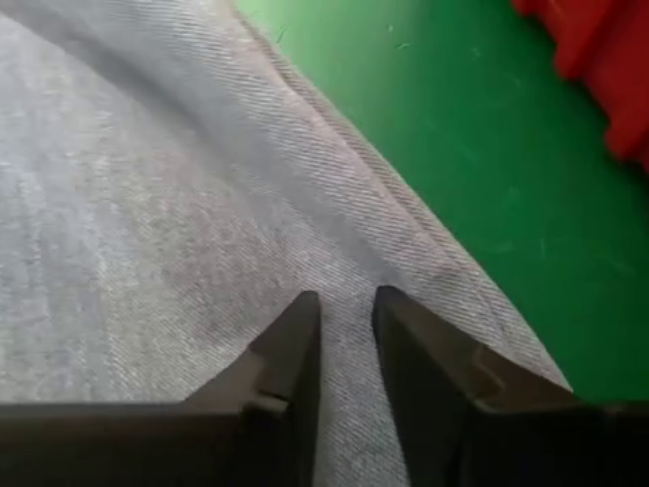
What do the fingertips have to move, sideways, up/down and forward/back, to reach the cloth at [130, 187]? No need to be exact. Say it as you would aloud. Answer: six centimetres to the left / three centimetres up / two centimetres forward
